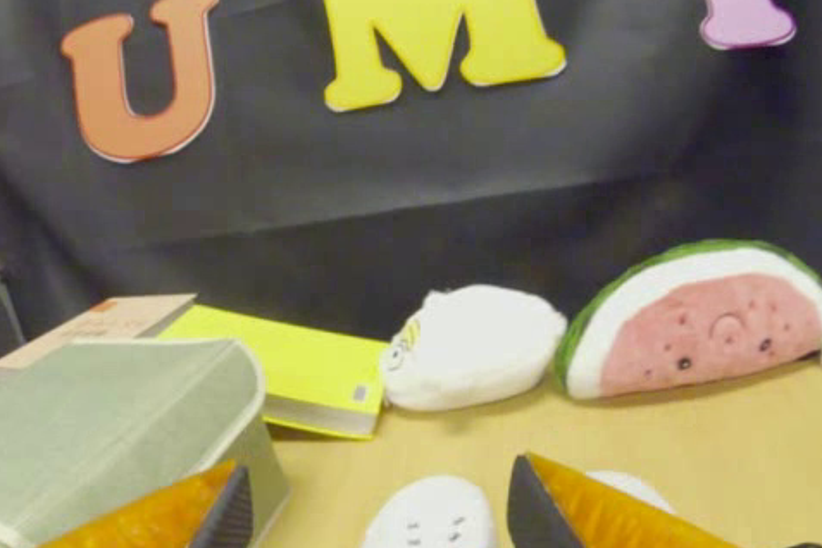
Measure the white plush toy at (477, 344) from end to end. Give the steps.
Physical size ~ 18.7 cm
Edges: (381, 360), (562, 331)
Apparent size = sqrt((562 - 381)**2 + (360 - 331)**2) = 183 px
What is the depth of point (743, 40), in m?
0.654
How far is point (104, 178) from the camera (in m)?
0.866
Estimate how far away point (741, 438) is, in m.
0.384
